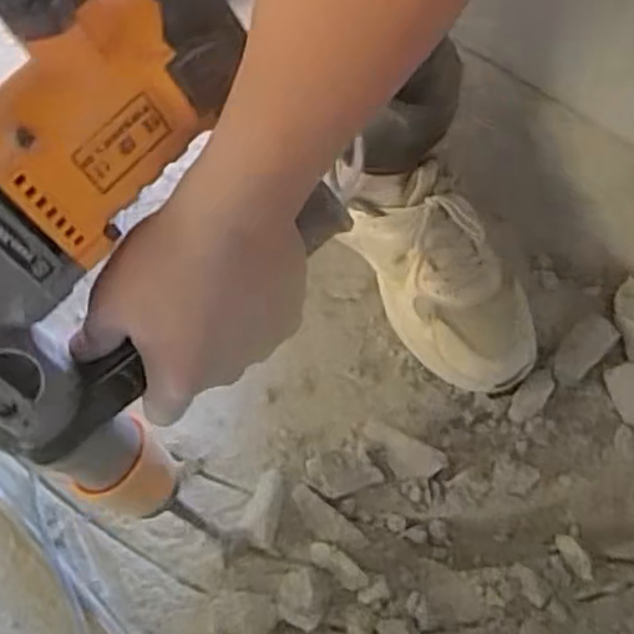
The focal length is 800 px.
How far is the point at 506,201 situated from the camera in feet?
2.511

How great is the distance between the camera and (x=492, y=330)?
67.0cm

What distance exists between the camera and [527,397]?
677 millimetres

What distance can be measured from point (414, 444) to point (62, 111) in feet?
1.369

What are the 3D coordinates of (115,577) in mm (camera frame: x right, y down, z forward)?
(-148, 189, 600)

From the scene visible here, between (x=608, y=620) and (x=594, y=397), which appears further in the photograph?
(x=594, y=397)

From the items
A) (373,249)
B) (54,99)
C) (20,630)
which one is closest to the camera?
(54,99)

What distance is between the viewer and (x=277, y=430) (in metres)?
0.666

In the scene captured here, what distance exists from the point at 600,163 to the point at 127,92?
47.2cm

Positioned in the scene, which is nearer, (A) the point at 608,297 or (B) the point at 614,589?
(B) the point at 614,589

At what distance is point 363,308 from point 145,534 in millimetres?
269

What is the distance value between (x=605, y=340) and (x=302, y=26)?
51.0 centimetres

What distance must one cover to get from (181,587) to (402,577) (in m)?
0.162

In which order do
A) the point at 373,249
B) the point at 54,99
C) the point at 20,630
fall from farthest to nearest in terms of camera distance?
the point at 373,249
the point at 20,630
the point at 54,99

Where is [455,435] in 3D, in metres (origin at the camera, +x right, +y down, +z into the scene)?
(0.114, 0.096, 0.673)

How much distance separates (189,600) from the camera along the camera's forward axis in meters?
0.595

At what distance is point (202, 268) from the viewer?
0.369m

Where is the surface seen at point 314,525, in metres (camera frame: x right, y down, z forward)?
(-0.002, 0.156, 0.622)

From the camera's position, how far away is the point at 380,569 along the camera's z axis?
0.609m

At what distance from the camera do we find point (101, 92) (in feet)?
1.137

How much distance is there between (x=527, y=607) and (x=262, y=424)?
0.789ft

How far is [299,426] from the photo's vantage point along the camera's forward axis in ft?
2.189
